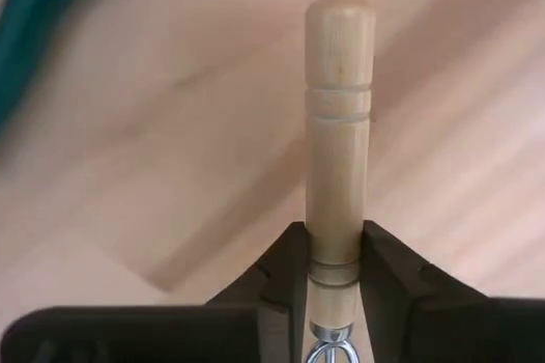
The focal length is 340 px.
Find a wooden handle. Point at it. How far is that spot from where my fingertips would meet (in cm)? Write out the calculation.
Where the fingertips would meet: at (331, 235), depth ≈ 10.9 cm
Wooden handle: at (339, 16), depth ≈ 7.7 cm
Forward = object depth - fingertip depth = 7.7 - 10.9 = -3.2 cm
Right of the fingertips ≈ -0.1 cm
Down from the fingertips ≈ -5.6 cm
Straight-line distance = √(forward² + right² + down²) = √((-3.2)² + (-0.1)² + (-5.6)²) = 6.5 cm
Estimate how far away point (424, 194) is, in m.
0.158
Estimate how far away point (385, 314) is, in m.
0.075
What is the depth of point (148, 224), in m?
0.134
